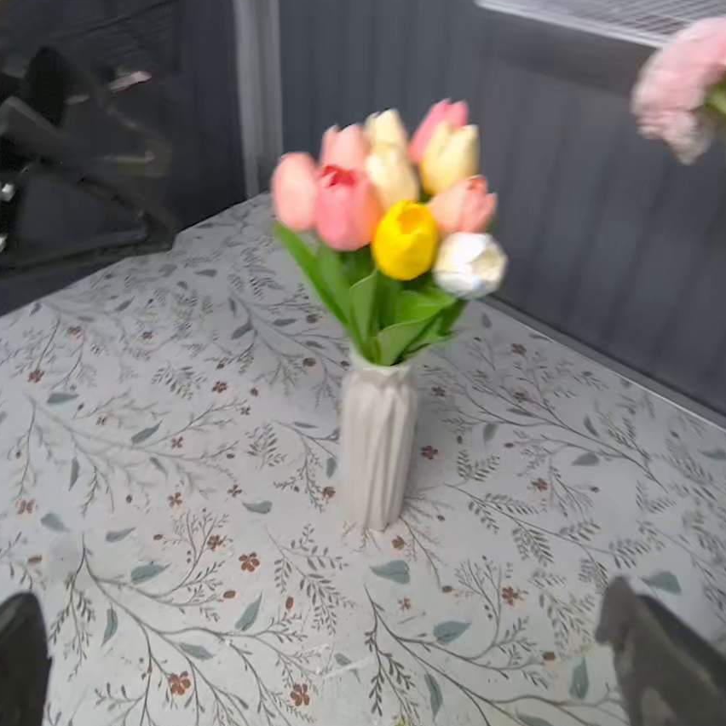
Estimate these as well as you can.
Query: Teleop here, how wide is the pink tulip at pixel 348,208 so I can set the jaws? Give it in centimeters.
Result: 3.6 cm wide.
Query: what depth is the white vase at
Give it in centimeters.
Result: Its depth is about 41.9 cm.
